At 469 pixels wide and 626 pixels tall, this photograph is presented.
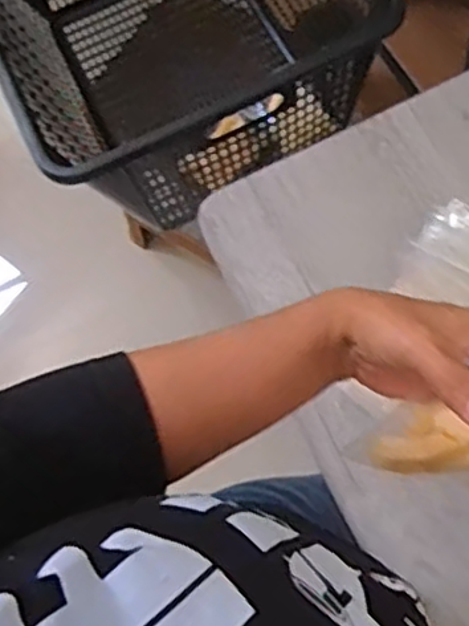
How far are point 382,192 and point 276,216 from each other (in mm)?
109

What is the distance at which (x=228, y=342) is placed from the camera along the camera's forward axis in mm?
443

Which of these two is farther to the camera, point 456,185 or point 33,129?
point 33,129

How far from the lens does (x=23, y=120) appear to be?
79.8 centimetres

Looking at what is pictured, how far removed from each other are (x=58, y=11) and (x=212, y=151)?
20.49 inches

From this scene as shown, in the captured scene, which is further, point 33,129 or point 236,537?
point 33,129

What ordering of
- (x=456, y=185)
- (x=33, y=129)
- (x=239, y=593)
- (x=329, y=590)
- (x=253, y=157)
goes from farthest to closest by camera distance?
(x=253, y=157) > (x=33, y=129) > (x=456, y=185) > (x=329, y=590) > (x=239, y=593)

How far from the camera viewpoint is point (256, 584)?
0.287 metres

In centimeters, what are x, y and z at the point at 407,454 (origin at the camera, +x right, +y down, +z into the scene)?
(10.1, 8.1, 44.3)

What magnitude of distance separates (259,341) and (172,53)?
2.846 feet

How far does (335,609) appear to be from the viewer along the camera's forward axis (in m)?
0.312

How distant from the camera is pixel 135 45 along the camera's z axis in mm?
1194

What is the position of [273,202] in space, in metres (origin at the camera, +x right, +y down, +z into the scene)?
(0.039, -0.112, 0.756)

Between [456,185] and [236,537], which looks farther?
[456,185]

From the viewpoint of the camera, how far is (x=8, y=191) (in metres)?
1.951

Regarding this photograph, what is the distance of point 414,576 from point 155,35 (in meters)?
0.914

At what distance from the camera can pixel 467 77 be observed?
76.5 cm

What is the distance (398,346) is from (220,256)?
371 millimetres

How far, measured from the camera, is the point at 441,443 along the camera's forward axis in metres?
0.428

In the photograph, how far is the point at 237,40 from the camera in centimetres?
116.8

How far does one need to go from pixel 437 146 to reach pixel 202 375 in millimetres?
430

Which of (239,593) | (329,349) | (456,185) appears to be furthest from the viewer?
(456,185)

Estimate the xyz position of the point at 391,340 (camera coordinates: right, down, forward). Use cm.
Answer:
(8.3, 1.4, 39.9)
